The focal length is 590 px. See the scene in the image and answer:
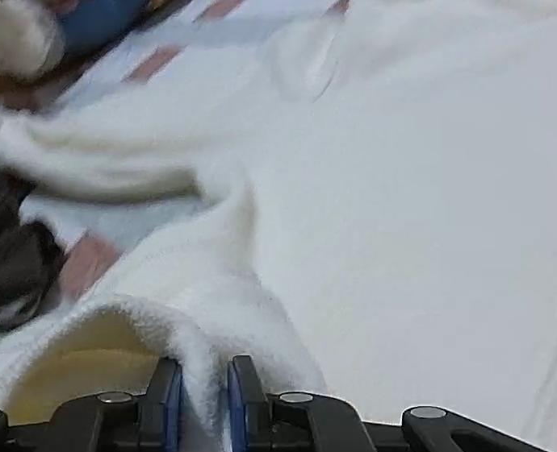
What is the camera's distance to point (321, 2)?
63.4 centimetres

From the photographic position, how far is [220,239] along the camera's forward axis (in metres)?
0.361

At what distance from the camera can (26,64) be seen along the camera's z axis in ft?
2.498

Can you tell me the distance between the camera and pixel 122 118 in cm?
59.5

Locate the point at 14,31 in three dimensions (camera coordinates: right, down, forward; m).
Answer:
(-0.352, -0.270, 0.737)

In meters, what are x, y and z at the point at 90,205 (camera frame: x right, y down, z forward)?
(-0.165, -0.019, 0.517)

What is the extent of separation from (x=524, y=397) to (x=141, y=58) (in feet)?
2.202

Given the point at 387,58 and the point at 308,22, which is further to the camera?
the point at 308,22

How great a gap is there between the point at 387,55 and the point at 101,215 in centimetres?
26.7

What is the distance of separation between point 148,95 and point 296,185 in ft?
1.033

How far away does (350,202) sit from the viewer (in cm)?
34.8

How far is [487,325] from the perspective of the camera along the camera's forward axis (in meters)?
0.253

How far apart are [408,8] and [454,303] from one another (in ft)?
0.917

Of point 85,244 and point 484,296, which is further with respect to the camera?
point 85,244

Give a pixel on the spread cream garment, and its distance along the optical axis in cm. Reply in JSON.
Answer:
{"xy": [494, 178], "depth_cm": 30.9}

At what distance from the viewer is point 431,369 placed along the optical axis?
249mm

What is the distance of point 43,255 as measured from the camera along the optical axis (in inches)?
17.92

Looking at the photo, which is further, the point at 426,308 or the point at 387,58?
the point at 387,58
